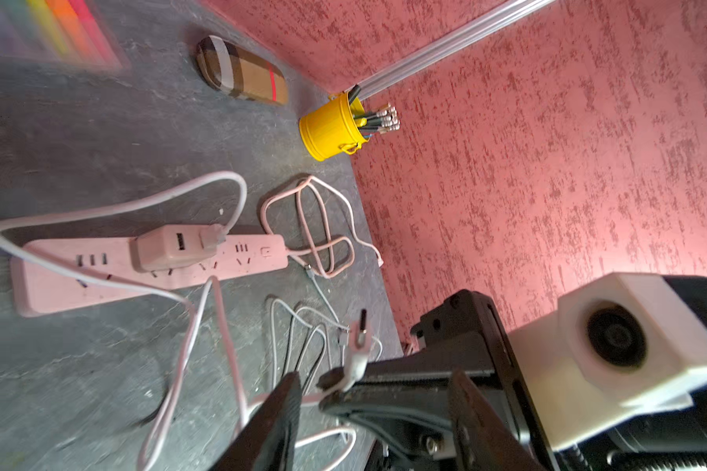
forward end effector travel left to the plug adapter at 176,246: 110 millimetres
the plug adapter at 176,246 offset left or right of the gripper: Left 147 millimetres
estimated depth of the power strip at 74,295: 174 millimetres
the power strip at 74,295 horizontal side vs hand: Left
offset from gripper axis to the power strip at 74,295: Left 197 millimetres / down 25 millimetres
